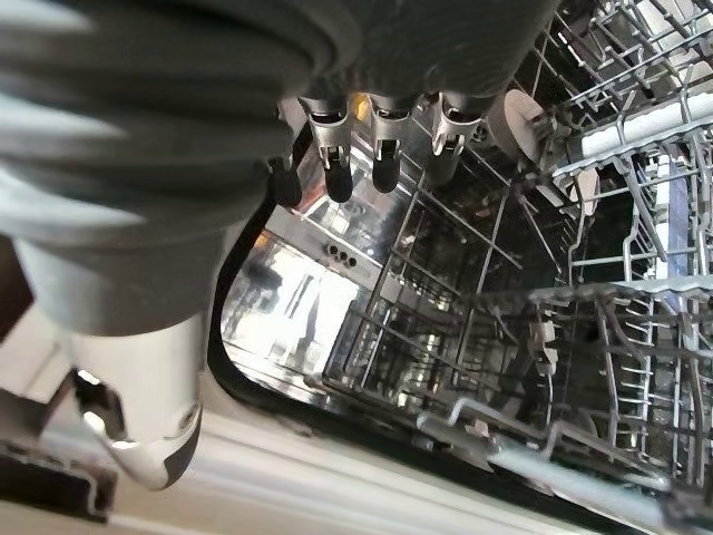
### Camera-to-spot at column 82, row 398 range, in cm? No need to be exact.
around 7 cm

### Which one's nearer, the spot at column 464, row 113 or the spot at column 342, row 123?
the spot at column 464, row 113

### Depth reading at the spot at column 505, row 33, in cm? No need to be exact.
around 7 cm

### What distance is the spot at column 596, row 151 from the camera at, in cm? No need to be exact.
around 26 cm

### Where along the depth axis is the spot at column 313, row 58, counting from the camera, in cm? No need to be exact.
around 6 cm

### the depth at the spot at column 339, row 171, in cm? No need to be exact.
around 17 cm

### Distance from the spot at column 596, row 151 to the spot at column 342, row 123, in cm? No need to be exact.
around 23 cm

